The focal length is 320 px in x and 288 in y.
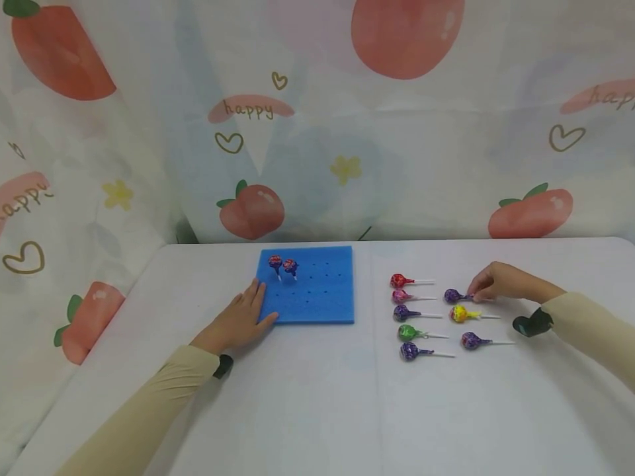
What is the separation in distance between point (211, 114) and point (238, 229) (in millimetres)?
288

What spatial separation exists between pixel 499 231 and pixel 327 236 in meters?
0.382

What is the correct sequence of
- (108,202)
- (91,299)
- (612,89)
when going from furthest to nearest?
1. (108,202)
2. (91,299)
3. (612,89)

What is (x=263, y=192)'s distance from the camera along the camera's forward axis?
0.729 metres

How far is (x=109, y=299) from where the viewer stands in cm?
60.4

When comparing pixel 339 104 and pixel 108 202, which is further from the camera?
pixel 108 202

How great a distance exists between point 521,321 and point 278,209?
0.542 meters

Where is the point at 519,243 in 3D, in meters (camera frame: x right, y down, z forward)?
(0.420, 0.013, 0.656)

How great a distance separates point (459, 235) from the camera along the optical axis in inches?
27.45

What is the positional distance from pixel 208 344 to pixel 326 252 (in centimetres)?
30.6

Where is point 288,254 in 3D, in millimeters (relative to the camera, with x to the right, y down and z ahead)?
(-60, 38, 670)

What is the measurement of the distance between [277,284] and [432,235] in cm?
37.1

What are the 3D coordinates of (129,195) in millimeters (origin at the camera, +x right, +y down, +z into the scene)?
(-388, -98, 670)

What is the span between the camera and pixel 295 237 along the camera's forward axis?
0.823 metres

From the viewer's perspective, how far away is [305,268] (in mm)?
624

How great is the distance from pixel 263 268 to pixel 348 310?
0.194m

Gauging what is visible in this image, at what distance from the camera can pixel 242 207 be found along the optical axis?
73.6cm

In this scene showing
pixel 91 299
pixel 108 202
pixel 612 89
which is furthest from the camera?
pixel 108 202

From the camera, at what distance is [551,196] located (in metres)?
0.602

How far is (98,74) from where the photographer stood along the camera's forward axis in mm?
585

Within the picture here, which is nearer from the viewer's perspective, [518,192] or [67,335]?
[67,335]

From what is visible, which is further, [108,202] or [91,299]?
[108,202]

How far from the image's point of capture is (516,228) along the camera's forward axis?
66.0cm
